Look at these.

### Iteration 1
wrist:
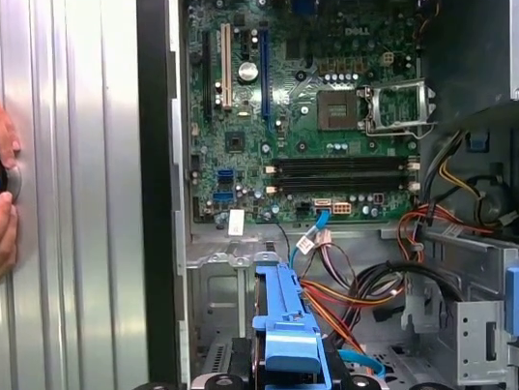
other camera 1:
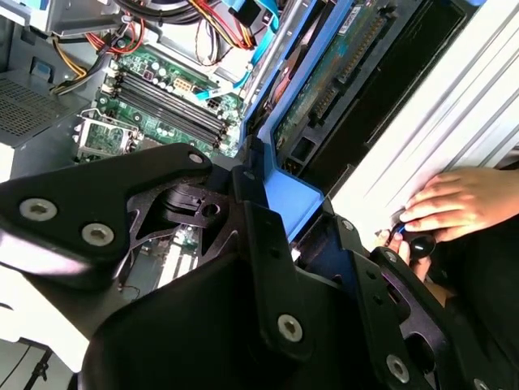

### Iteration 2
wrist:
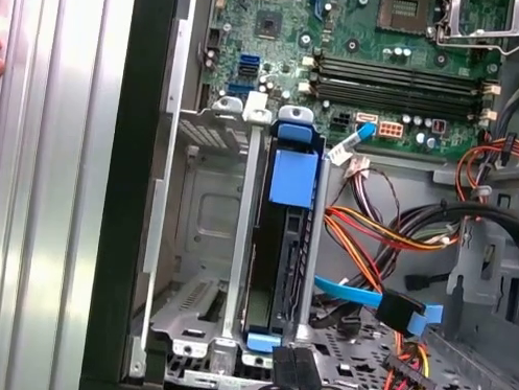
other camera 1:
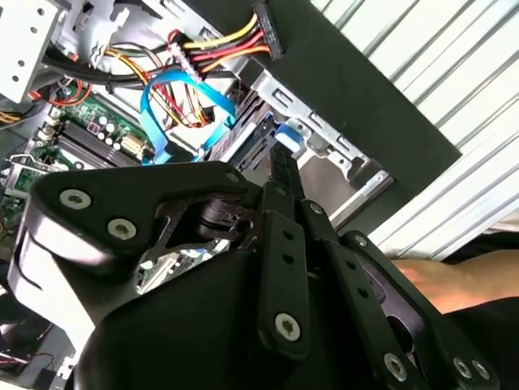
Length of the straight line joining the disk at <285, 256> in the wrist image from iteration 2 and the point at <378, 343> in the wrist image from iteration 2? 14.1 cm
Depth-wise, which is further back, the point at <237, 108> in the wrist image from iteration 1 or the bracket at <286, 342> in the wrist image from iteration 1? the point at <237, 108> in the wrist image from iteration 1
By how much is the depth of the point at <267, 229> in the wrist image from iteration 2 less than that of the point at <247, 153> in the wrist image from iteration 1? 20.2 cm
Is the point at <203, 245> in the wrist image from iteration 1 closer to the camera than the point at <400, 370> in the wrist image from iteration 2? no
